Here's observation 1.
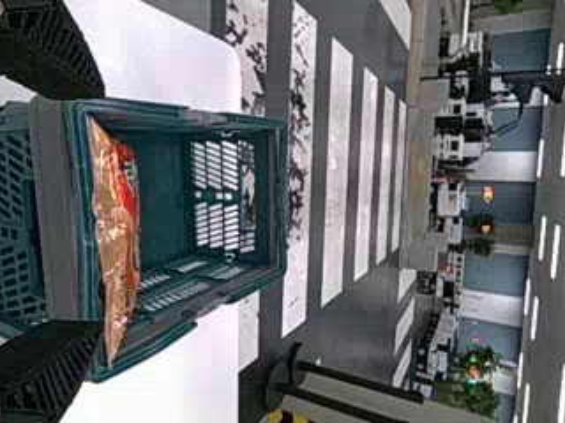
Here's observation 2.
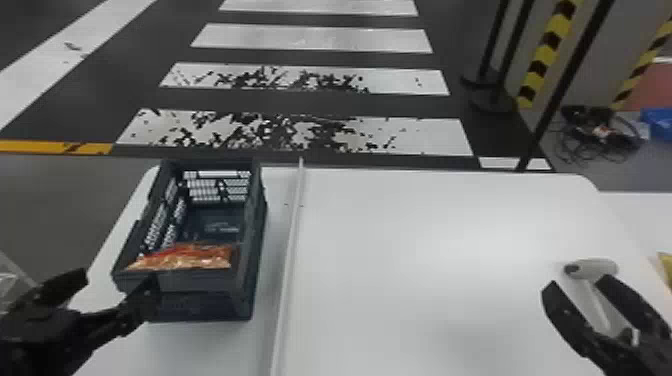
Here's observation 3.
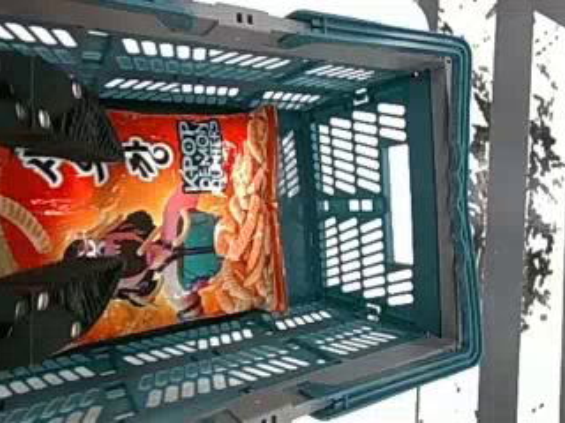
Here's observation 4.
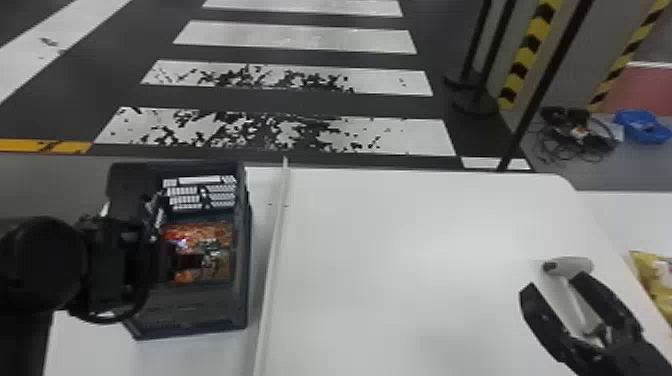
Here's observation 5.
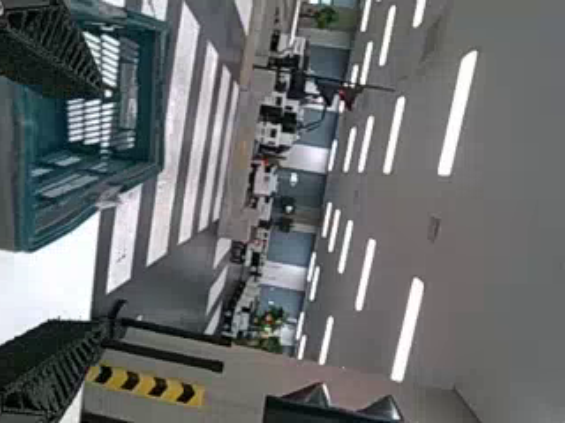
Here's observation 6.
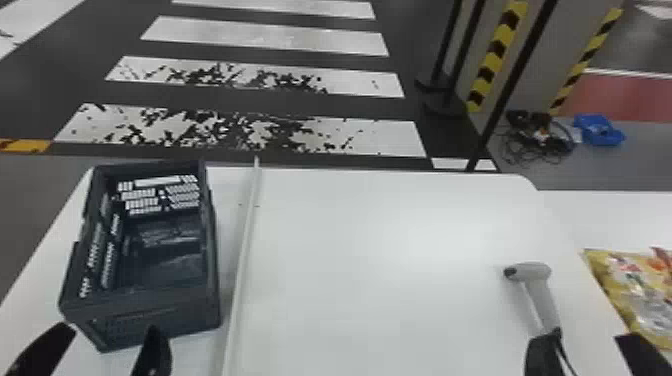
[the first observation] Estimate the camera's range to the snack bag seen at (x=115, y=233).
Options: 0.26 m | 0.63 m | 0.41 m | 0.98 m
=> 0.26 m
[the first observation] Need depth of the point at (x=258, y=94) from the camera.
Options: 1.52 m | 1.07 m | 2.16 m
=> 2.16 m
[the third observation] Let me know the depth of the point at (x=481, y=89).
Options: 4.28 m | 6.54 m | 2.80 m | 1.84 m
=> 1.84 m
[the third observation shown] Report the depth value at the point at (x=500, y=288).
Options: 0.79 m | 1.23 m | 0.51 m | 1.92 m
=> 1.92 m
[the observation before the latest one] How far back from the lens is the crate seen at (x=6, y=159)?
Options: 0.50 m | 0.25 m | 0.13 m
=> 0.25 m
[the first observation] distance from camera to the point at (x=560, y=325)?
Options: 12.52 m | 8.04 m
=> 8.04 m
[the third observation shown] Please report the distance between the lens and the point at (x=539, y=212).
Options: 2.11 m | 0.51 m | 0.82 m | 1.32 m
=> 2.11 m
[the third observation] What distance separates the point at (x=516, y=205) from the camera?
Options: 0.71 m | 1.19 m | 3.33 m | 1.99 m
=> 1.99 m
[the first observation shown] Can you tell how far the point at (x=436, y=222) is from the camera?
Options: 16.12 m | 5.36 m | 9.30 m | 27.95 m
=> 9.30 m
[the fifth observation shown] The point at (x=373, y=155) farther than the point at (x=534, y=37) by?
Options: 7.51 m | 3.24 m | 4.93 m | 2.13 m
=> 4.93 m
